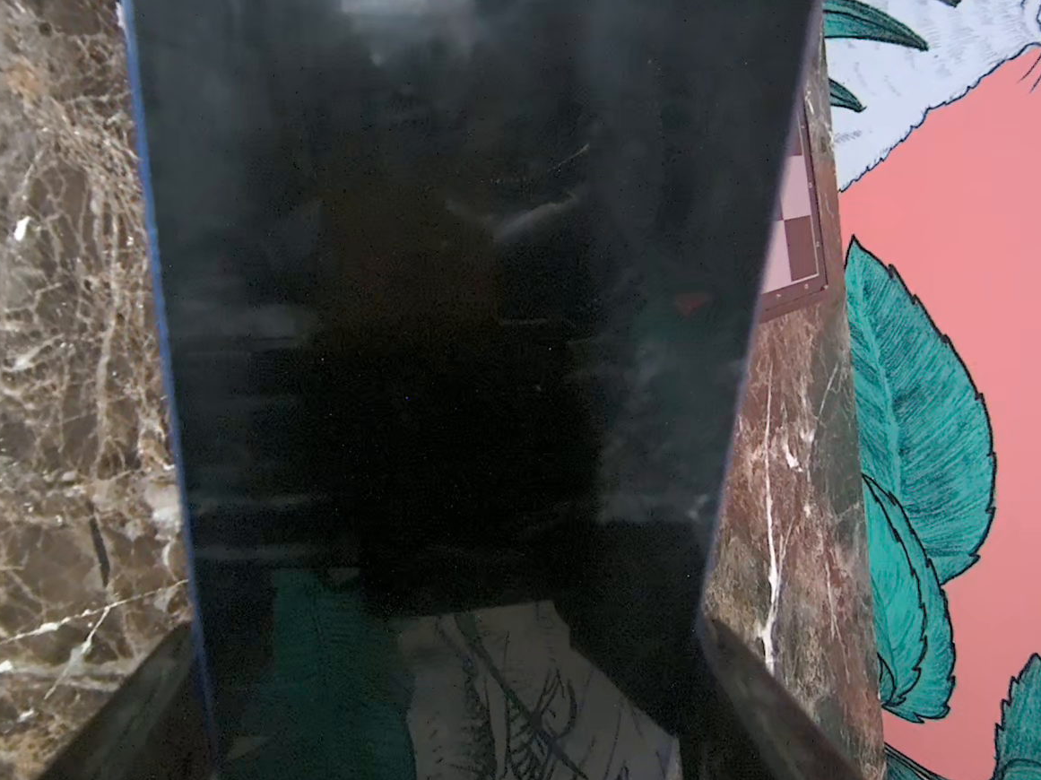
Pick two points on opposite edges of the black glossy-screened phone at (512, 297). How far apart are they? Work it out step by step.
Actual span ~ 7.2 cm
Edge pixels: (160, 297), (757, 297)
Apparent span = 757 - 160 = 597 px
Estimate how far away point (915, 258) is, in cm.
43.6
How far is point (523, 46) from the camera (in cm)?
6.5
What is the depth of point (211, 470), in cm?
7.7
